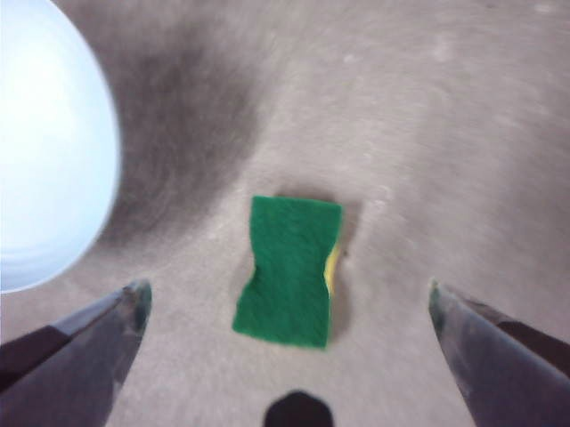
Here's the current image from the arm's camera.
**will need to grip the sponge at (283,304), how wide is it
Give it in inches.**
2.2 in

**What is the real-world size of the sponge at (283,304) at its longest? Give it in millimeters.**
97 mm

